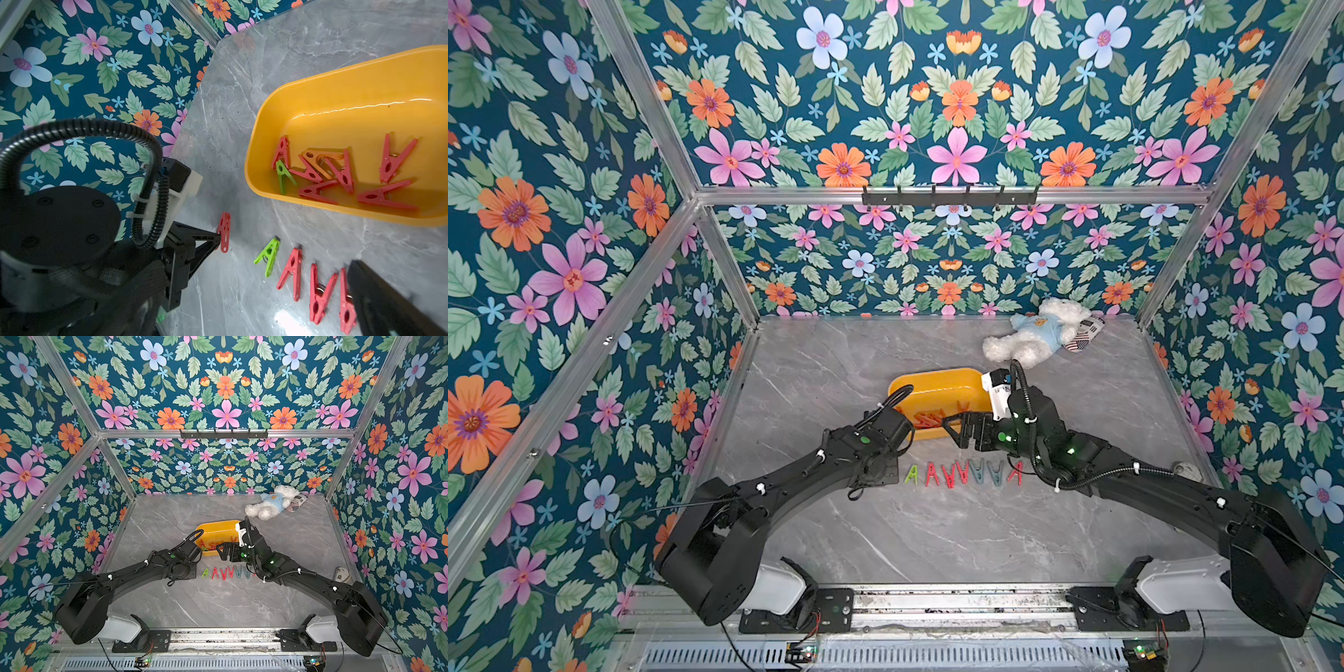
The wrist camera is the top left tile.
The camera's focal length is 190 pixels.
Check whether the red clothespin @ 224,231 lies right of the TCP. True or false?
False
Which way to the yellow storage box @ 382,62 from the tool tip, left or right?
right
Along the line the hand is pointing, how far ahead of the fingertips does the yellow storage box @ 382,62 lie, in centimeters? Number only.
17.2
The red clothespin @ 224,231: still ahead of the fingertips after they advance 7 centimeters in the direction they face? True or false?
True
